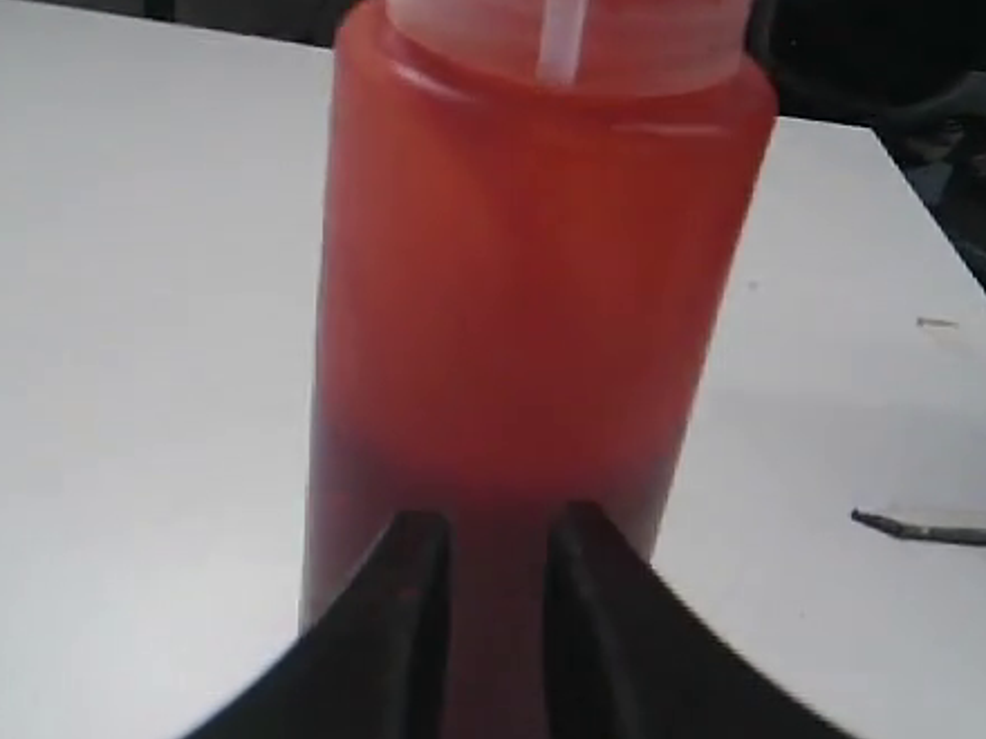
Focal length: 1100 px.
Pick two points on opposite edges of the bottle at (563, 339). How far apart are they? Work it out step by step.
Physical span ≈ 6.3 cm
Opposite edges: (319, 324), (706, 348)
Apparent span = √((706 - 319)² + (348 - 324)²) = 388 px
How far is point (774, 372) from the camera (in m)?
0.374
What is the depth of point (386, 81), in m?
0.150
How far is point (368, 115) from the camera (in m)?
0.154
